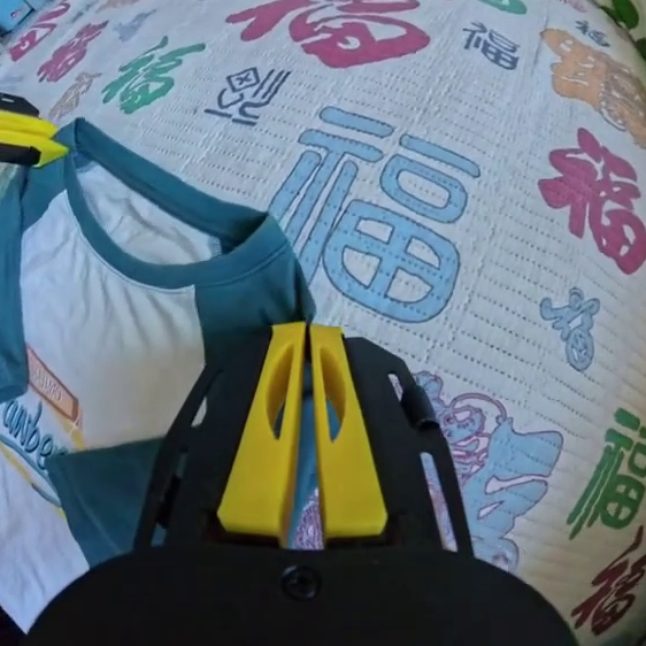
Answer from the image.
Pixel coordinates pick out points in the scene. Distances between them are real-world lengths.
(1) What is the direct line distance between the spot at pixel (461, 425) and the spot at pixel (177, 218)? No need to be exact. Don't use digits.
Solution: Twenty-two centimetres
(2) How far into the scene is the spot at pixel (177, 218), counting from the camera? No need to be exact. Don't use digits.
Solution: Nineteen centimetres
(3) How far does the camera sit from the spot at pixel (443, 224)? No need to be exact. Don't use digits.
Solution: Nineteen centimetres
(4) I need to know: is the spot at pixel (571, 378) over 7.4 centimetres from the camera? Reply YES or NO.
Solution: YES
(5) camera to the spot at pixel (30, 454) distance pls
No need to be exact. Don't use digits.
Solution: Eighteen centimetres
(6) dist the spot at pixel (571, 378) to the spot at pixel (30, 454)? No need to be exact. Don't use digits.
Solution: Forty centimetres
